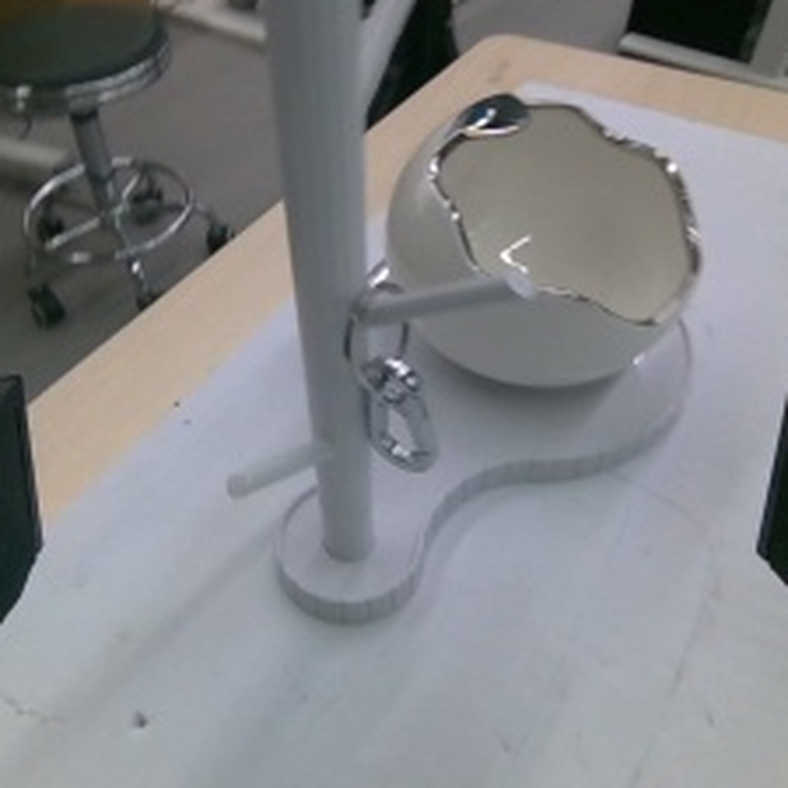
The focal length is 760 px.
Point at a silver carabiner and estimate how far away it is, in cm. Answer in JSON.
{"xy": [390, 376], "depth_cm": 21.9}
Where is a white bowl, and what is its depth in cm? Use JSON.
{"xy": [530, 194], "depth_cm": 37.1}
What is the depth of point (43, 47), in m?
1.13
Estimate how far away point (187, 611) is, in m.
0.30
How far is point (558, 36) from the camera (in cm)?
203.1
